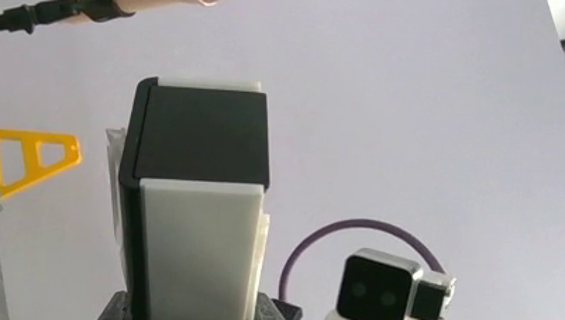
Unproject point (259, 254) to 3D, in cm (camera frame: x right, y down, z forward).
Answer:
(-0.4, 1.6, 10.3)

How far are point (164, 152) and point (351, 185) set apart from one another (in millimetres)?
877

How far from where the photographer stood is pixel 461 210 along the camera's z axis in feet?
3.21

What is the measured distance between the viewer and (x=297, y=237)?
92.6 cm

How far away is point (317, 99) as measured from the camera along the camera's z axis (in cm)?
98.7

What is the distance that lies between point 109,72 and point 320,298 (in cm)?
47.6

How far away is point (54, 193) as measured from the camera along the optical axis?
871 mm

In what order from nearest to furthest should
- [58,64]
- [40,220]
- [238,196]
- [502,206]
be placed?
[238,196] < [40,220] < [58,64] < [502,206]

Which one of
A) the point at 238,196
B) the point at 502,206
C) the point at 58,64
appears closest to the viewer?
the point at 238,196

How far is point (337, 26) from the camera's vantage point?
3.357ft

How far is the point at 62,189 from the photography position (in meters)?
0.88

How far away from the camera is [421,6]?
1.05m

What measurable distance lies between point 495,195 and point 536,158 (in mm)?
91

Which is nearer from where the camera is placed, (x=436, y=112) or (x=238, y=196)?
(x=238, y=196)

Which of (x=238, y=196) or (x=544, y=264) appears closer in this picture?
(x=238, y=196)

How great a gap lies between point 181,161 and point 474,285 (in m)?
0.93

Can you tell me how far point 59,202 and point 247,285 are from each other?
83.1 centimetres

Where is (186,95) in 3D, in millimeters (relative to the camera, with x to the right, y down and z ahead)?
(-17, -11, 105)

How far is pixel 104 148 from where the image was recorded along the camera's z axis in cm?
90.6

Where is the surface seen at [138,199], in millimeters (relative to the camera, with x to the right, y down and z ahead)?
(-22, 6, 90)

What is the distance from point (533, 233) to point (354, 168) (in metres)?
0.29

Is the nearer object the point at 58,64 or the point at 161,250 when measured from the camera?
the point at 161,250

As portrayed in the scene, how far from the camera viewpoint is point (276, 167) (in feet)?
3.11
